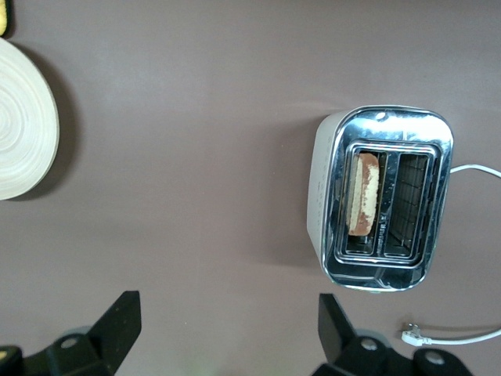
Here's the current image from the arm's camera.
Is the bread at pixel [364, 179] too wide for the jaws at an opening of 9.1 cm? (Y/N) N
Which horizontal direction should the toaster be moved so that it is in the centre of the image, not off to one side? left
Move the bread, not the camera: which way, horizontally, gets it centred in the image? left
